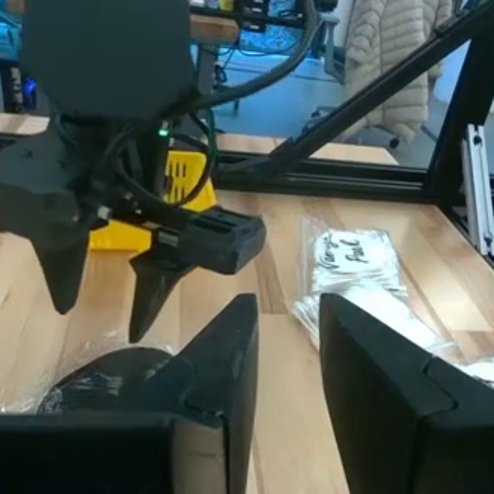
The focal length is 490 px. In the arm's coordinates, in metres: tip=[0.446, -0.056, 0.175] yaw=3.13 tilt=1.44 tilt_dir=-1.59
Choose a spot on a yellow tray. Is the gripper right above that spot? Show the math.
Yellow tray: pixel (189, 164)
Spot straight below the gripper: below the image
Error right in the image ≈ -0.062 m
Error up in the image ≈ 0.384 m
Image right, in the arm's axes = (cos(yaw), sin(yaw)) = (cos(3.13), sin(3.13)) = (-1.000, 0.012)
Image up, in the arm's axes = (-sin(yaw), cos(yaw)) = (-0.012, -1.000)
Move = error right × image right + error up × image up = -0.062 × (-1.000, 0.012) + 0.384 × (-0.012, -1.000) = (0.057, -0.385) m
Target = tip + move = (0.446, -0.056) + (0.057, -0.385) = (0.503, -0.441) m
Length of the move = √(0.057² + (-0.385)²) = 0.389 m
Lined up (within 0.02 m)? 0.389 ≥ 0.02, so no
